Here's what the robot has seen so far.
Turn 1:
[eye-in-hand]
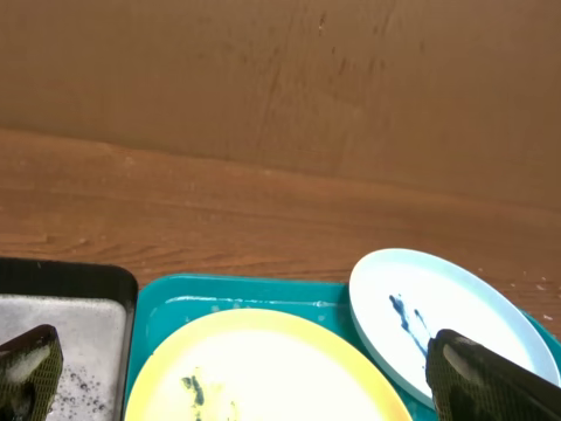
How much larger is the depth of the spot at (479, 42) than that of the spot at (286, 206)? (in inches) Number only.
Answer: 3
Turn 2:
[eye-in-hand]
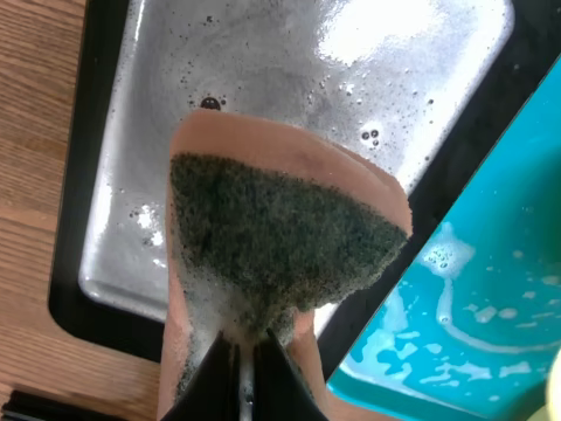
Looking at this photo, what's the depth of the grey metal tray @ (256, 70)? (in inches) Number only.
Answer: 8
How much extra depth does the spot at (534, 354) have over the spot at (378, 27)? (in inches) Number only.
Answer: 4
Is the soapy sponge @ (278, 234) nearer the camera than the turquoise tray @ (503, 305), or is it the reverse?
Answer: soapy sponge
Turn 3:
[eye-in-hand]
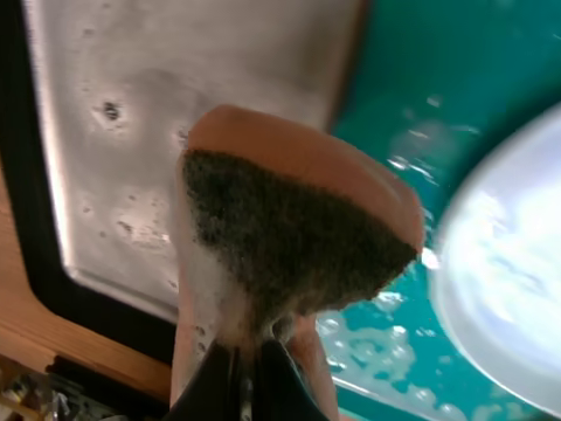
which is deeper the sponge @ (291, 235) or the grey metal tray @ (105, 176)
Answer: grey metal tray
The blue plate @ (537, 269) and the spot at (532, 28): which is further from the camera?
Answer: blue plate @ (537, 269)
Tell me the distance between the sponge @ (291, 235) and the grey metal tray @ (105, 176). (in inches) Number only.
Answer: 8
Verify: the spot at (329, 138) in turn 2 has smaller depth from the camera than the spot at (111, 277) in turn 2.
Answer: yes
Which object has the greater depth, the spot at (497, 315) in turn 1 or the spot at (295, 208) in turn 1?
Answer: spot at (295, 208) in turn 1
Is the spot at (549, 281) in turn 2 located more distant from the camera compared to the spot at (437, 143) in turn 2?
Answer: yes
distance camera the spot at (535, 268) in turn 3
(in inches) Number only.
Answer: 8
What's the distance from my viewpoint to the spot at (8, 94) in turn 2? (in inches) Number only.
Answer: 8
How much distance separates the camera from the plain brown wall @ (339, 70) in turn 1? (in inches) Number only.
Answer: 23
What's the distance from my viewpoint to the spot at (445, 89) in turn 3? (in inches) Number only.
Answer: 6
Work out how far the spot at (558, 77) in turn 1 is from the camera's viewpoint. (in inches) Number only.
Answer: 27
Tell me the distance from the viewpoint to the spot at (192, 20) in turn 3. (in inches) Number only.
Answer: 7
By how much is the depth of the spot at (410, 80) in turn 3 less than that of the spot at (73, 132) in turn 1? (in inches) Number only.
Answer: 15
